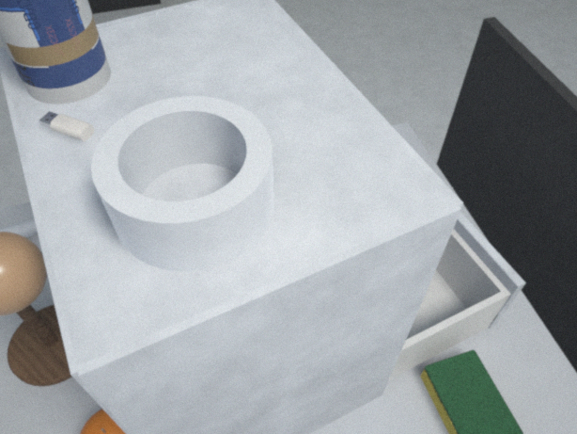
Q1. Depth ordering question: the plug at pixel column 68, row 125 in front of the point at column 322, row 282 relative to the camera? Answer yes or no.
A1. No

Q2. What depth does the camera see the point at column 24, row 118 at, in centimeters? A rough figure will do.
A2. Roughly 39 centimetres

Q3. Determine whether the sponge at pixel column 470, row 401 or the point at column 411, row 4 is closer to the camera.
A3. The sponge at pixel column 470, row 401

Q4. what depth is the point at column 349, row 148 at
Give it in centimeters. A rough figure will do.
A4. Roughly 37 centimetres

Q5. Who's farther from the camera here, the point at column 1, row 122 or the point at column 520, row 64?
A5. The point at column 1, row 122

